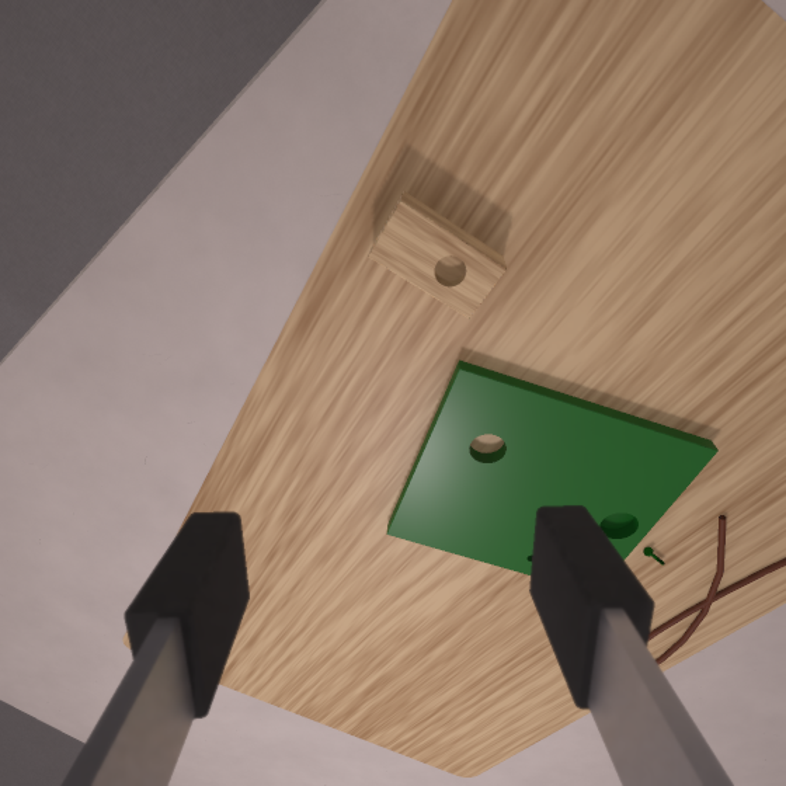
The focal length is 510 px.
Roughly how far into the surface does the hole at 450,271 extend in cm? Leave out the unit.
0.9
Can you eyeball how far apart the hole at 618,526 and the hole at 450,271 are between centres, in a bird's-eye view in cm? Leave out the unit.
22.2
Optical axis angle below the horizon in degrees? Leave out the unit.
57
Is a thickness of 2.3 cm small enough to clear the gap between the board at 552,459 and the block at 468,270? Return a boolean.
true
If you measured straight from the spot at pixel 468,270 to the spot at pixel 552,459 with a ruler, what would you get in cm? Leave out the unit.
14.3
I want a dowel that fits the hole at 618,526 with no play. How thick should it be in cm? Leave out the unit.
2.6
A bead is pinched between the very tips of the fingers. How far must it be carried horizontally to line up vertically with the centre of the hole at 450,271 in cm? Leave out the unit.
1.3
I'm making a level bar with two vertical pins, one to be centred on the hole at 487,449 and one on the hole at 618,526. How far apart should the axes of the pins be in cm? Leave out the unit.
11.4
